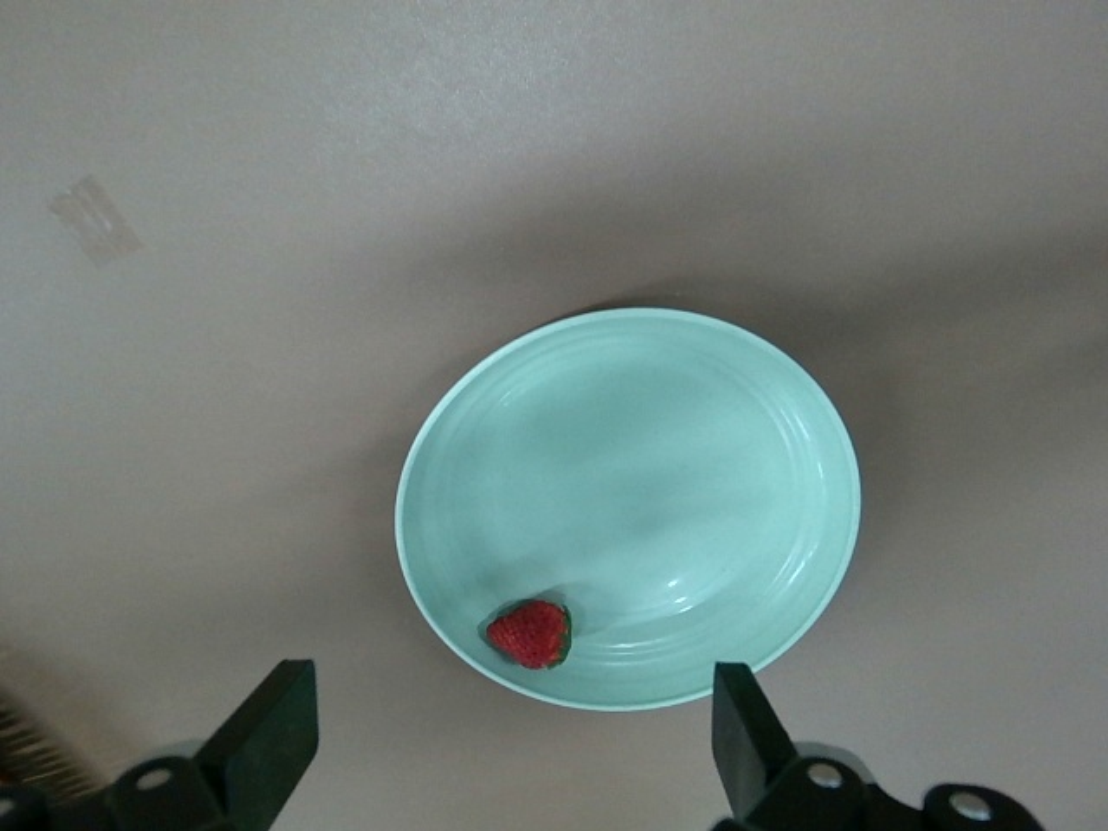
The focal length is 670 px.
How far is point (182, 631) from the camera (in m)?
0.331
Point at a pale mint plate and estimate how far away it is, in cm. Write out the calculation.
Pixel: (693, 450)
Endpoints: (395, 509), (859, 509)
Size in pixels = 859 - 395 = 464 px
Actual size: about 19.3 cm
Distance = focal length * actual size / size in pixels = 670 * 19.3 / 464 = 27.9 cm
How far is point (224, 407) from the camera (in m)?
0.286
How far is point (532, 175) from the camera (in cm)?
25.4
